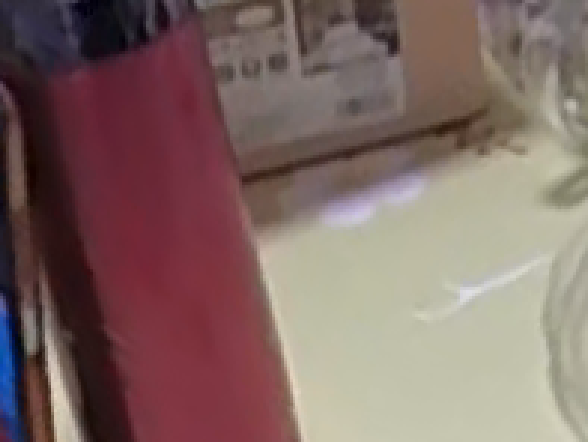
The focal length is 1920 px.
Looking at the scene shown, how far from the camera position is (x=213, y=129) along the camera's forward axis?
1.880 ft

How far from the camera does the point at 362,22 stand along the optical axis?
75.0cm

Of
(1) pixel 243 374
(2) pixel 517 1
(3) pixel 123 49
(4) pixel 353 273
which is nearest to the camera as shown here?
(3) pixel 123 49

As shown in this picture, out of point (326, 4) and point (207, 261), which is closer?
point (207, 261)

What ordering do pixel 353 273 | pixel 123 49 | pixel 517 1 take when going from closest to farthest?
1. pixel 123 49
2. pixel 353 273
3. pixel 517 1

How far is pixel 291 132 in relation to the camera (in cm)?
76.6

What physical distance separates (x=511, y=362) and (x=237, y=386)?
0.090 meters

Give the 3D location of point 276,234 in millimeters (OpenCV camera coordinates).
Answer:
(-7, 5, 735)

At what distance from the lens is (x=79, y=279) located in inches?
22.54

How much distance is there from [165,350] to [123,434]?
3.0 centimetres

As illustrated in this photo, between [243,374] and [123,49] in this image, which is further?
[243,374]

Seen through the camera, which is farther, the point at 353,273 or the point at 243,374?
the point at 353,273

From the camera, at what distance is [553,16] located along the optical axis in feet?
2.259

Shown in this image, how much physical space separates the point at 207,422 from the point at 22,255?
94 mm

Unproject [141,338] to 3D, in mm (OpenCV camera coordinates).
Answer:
(-45, 35, 588)

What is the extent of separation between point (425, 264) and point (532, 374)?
0.095 meters

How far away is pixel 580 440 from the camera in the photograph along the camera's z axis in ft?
1.972

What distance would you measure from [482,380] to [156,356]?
109 millimetres

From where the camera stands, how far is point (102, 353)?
588 mm

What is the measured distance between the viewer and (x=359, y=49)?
75.2 centimetres

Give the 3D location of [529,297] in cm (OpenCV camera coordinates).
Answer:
(8.1, 2.6, 65.7)

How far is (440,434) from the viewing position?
614 mm

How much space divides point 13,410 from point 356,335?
149mm
